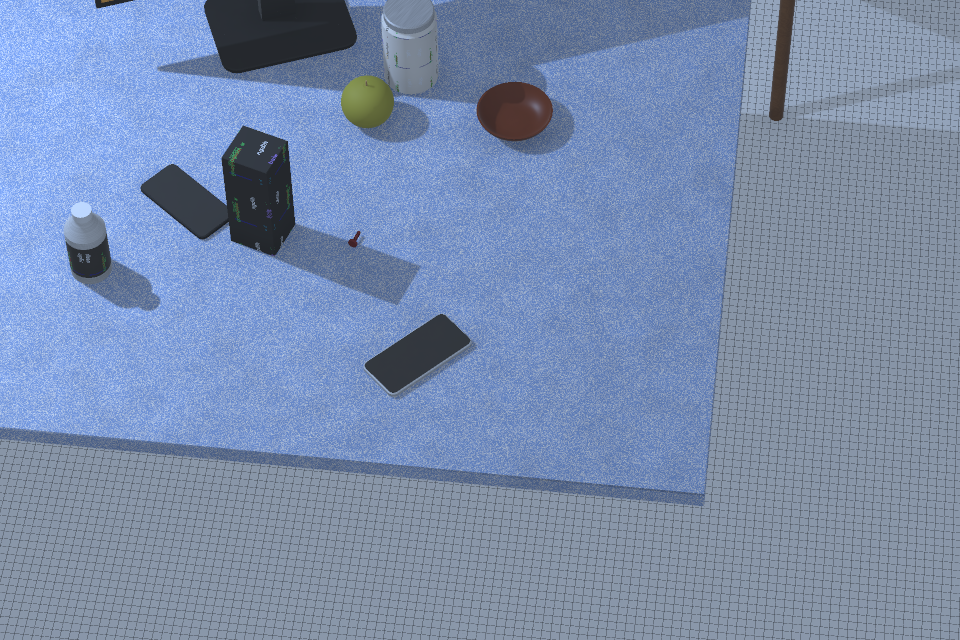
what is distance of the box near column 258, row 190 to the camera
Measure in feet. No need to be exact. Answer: 15
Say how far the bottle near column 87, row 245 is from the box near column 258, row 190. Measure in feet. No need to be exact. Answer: 1
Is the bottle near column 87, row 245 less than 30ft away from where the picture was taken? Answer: Yes.
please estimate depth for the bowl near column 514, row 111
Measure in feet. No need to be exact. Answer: 16
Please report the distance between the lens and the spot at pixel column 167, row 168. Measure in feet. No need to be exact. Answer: 15
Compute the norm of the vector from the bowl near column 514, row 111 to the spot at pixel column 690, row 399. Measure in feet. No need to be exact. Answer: 2
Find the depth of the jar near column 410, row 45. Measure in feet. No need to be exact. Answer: 15
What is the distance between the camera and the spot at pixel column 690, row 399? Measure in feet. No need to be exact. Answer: 15
